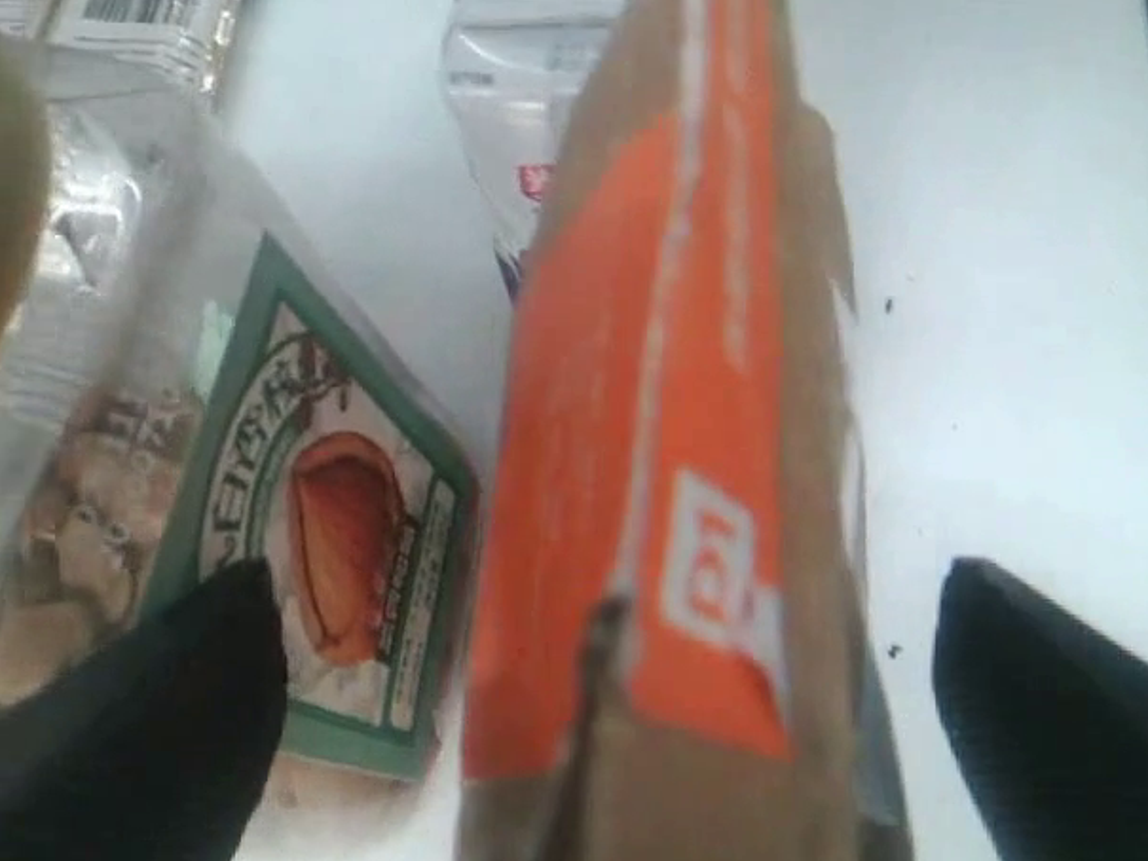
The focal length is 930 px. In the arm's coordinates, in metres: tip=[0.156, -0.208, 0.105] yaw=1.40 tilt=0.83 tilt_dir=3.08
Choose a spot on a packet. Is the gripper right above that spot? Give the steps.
Packet: pixel (300, 416)
Where the gripper would land: (657, 715)
Offset right in the picture ≈ -0.039 m
Offset up in the picture ≈ 0.025 m
Picture right, in the arm's axes = (cos(yaw), sin(yaw)) = (cos(1.40), sin(1.40)) = (0.170, 0.985)
Picture up, in the arm's axes = (-sin(yaw), cos(yaw)) = (-0.985, 0.170)
Move = offset right · picture right + offset up · picture up = -0.039 · (0.170, 0.985) + 0.025 · (-0.985, 0.170) = (-0.031, -0.034) m
Goal = tip + move = (0.156, -0.208) + (-0.031, -0.034) = (0.125, -0.242) m
Distance to move = √((-0.031)² + (-0.034)²) = 0.046 m
Lined up (within 0.02 m)? 0.046 ≥ 0.02, so no
